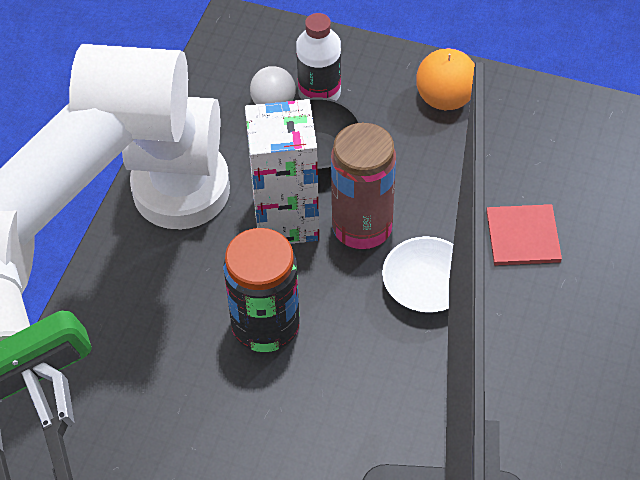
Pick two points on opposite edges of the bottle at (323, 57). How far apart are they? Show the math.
Actual span ≈ 5.2 cm
Edge pixels: (297, 57), (340, 57)
Span in pixels = 340 - 297 = 43 px
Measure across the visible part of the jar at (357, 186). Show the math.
Actual span ≈ 7.0 cm
Edge pixels: (331, 186), (394, 186)
Span in pixels = 394 - 331 = 63 px
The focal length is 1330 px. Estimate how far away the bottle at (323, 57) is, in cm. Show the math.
Distance = focal length × actual span / span in pixels = 1330 × 5.2 / 43 = 160.8 cm
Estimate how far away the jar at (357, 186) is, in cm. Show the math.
Distance = focal length × actual span / span in pixels = 1330 × 7.0 / 63 = 147.8 cm
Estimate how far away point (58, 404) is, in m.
1.110
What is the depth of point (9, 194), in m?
1.231
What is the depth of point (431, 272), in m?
1.522
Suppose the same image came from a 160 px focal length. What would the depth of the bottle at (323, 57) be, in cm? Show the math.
Distance = focal length × actual span / span in pixels = 160 × 5.2 / 43 = 19.3 cm
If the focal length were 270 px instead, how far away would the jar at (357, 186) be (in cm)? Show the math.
Distance = focal length × actual span / span in pixels = 270 × 7.0 / 63 = 30.0 cm
